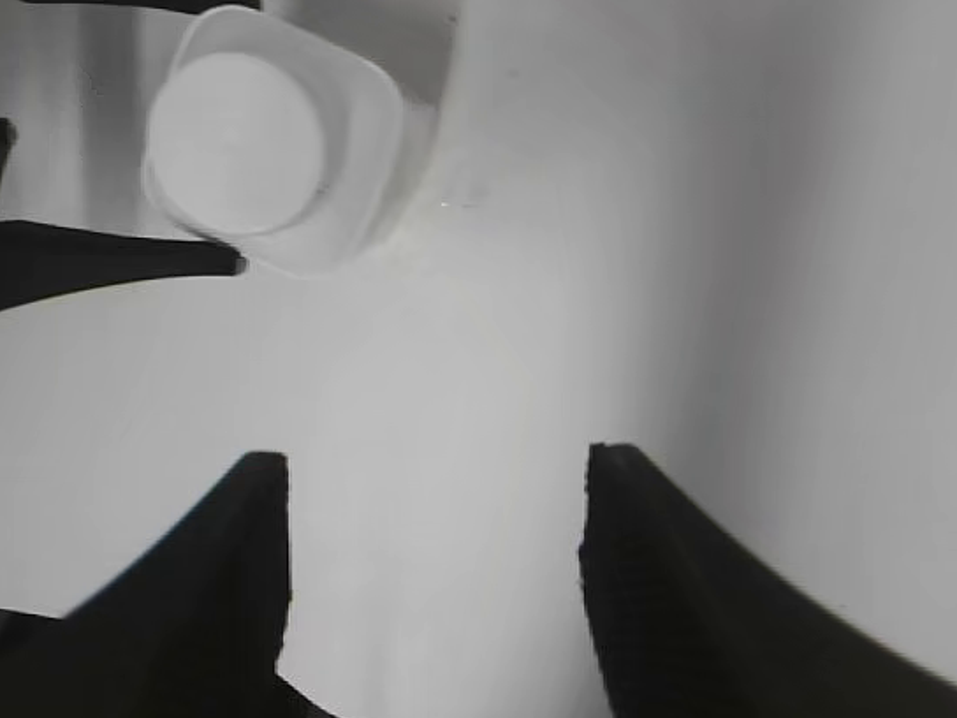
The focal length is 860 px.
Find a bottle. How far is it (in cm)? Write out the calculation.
Location: (365, 136)
Edges: (160, 89), (388, 196)
Size in the image = √((388 - 160)² + (196 - 89)²) = 252 px
True size ≈ 5.7 cm
Distance = focal length × true size / size in the image = 860 × 5.7 / 252 = 19.5 cm
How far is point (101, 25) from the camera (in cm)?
30.2
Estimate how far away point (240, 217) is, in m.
0.19
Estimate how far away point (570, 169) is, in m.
0.30
